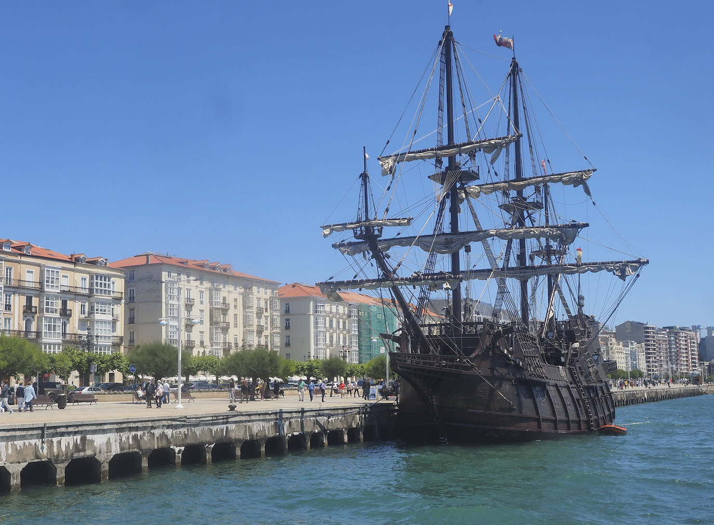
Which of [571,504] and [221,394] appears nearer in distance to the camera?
[571,504]

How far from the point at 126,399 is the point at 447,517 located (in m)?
36.4

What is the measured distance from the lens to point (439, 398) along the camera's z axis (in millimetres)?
37750

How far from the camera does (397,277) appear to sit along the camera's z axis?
4669 centimetres

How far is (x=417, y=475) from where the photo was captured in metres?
28.6

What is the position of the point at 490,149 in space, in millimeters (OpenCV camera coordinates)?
(8497, -7194, 47688)

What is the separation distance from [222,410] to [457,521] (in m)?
18.3

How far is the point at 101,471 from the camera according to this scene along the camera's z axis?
25750mm

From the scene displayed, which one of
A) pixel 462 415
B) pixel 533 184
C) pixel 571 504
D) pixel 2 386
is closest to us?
pixel 571 504

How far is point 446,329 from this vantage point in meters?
39.4

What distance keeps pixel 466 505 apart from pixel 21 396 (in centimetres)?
2971

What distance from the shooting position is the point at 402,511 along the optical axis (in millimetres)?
22688

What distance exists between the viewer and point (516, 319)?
4716cm

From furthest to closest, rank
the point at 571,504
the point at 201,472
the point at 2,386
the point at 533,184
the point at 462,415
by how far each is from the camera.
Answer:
1. the point at 533,184
2. the point at 2,386
3. the point at 462,415
4. the point at 201,472
5. the point at 571,504

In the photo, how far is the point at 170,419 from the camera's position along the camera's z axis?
93.8 ft

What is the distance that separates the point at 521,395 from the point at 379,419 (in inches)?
314

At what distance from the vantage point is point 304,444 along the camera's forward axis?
35906 mm

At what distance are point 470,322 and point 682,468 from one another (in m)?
12.0

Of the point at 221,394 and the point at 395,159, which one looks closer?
the point at 395,159

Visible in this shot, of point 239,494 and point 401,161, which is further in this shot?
point 401,161

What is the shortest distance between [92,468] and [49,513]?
207 inches

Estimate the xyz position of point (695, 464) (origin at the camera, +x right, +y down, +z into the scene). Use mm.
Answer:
(14827, 8843, 32938)

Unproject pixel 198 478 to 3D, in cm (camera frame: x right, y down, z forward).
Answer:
(-565, 771, 2680)
